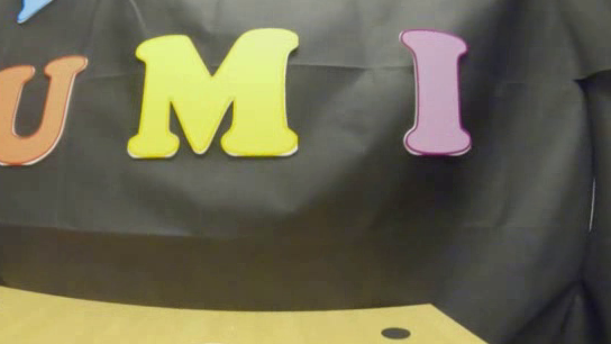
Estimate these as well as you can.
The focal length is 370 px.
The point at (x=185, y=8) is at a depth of 29 inches.
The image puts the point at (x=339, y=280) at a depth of 28 inches.
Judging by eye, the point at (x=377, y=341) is 22 inches from the camera.
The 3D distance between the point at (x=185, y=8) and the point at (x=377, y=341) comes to 35 inches.
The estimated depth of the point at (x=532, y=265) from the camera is 28 inches.
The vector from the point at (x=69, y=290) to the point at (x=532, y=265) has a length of 42 inches.
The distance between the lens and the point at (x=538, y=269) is 27 inches.
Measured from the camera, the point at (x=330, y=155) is 28 inches away.
